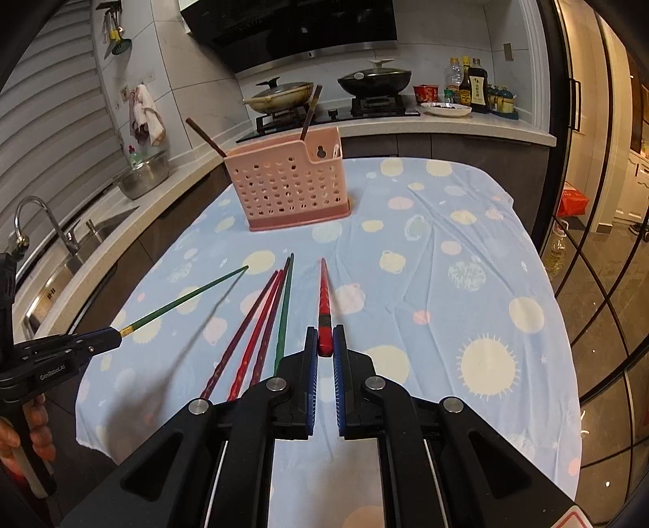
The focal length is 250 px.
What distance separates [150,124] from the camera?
73.3cm

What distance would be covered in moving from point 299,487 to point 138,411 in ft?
0.71

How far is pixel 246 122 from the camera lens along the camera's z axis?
124.0 cm

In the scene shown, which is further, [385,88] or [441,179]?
[385,88]

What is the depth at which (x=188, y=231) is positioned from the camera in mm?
503

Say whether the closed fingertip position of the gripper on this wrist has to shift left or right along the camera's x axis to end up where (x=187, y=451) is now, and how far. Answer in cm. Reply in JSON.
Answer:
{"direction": "left", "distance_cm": 3.8}

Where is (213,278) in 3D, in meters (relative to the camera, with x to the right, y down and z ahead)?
(-0.172, 0.008, 0.359)

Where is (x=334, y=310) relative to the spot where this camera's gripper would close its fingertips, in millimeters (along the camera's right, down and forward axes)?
(8, 5, 150)

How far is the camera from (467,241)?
0.32 meters

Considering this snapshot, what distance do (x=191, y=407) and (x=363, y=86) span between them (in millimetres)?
1061

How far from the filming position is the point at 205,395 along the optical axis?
221 millimetres

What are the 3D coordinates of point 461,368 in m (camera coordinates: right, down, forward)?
(0.126, 0.089, 0.198)

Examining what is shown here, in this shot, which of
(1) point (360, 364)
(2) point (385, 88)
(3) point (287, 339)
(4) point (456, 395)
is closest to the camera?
(1) point (360, 364)

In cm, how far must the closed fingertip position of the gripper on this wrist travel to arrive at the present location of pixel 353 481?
12.9

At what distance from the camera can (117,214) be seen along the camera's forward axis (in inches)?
27.09

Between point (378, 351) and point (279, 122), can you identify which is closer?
point (378, 351)

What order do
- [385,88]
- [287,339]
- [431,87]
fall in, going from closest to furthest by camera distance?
[287,339] → [385,88] → [431,87]

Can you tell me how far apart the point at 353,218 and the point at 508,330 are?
0.942ft

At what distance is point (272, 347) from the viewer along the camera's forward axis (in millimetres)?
256

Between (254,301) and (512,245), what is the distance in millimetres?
372

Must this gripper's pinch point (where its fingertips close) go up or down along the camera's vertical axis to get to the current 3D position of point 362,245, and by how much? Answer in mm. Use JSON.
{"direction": "up", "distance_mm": 76}

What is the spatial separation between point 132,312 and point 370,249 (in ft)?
1.35

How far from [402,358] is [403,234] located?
194 mm

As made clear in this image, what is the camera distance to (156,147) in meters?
0.85

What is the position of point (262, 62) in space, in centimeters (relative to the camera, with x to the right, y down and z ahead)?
(-34.0, -111.8, 95.7)

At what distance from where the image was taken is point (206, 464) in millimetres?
51

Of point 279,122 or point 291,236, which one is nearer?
point 291,236
